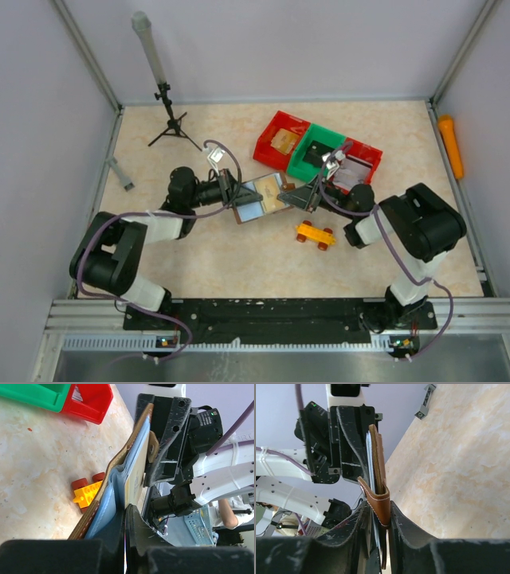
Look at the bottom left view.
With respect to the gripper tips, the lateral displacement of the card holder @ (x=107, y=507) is 0.5 in left.
